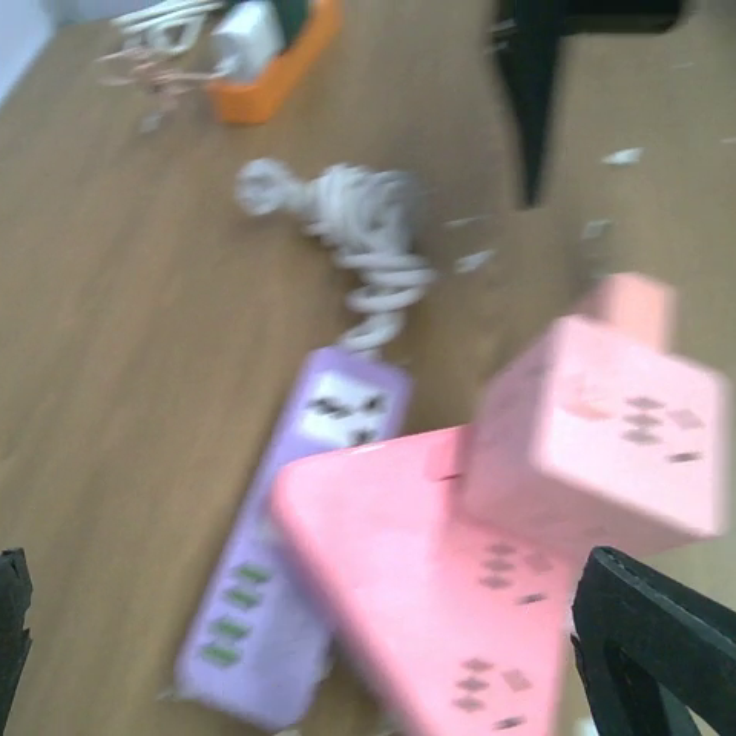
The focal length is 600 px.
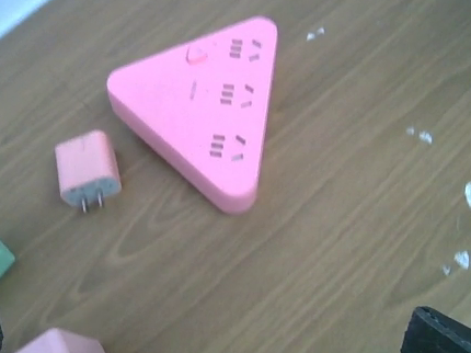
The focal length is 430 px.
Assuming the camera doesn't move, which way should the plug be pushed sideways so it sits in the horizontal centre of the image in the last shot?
right
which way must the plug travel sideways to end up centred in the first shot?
right
